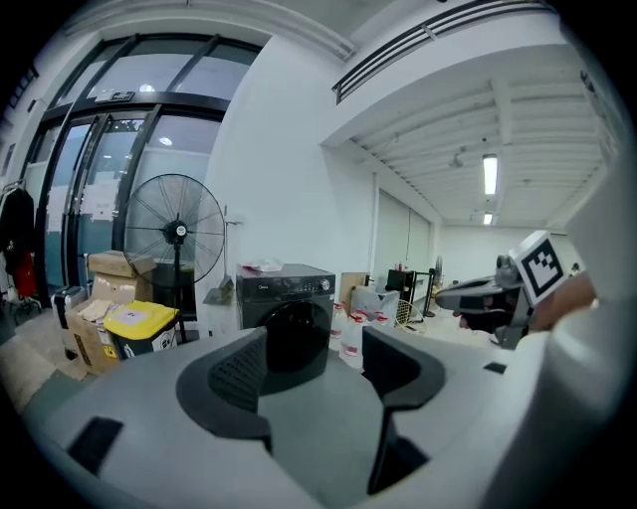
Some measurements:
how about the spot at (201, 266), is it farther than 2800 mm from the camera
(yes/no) no
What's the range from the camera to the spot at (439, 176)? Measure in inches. Depth: 90.3 in.
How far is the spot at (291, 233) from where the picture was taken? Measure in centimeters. 165.7 cm from the camera.
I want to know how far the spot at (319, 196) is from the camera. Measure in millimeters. About 1834 mm from the camera.
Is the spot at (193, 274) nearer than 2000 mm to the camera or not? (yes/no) yes
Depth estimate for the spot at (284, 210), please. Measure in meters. 1.590 m, roughly.
